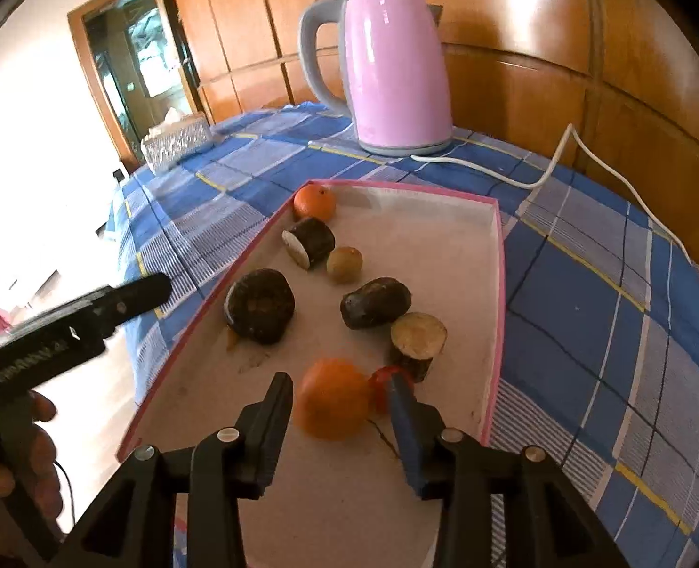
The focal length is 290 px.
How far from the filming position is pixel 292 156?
43.0cm

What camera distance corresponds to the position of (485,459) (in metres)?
0.066

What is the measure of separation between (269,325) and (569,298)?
0.771 feet

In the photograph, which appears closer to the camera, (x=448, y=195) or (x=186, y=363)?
(x=186, y=363)

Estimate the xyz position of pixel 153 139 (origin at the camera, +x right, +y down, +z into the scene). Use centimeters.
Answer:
(-45.2, -34.9, 50.1)

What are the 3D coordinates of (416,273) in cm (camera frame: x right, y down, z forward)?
(5.1, -0.8, 21.9)

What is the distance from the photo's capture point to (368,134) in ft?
1.204

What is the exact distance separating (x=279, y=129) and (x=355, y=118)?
0.275 m

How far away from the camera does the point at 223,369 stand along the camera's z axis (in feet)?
0.601

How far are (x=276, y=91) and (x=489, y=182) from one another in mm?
784

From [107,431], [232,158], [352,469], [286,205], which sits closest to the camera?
[352,469]

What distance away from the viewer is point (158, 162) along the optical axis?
1.766ft

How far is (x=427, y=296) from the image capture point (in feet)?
0.664

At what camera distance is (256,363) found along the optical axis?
0.184 meters

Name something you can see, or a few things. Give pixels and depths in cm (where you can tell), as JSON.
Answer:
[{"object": "orange", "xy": [334, 398], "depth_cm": 12.0}, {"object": "cherry tomato", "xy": [381, 384]}, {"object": "blue plaid tablecloth", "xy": [605, 304]}]

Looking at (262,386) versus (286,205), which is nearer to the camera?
(262,386)

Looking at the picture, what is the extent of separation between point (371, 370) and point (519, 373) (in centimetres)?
9.9

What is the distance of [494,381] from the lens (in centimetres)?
12.7
